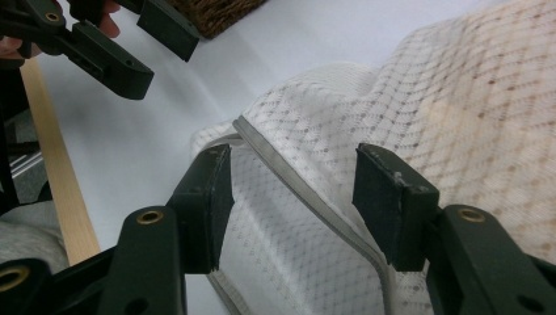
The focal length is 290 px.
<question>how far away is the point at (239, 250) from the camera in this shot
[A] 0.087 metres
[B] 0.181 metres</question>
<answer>[B]</answer>
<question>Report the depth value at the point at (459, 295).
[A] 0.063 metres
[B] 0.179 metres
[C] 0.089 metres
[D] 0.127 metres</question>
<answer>[A]</answer>
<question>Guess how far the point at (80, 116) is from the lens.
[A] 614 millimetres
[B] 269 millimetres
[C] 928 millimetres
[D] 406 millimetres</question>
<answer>[B]</answer>
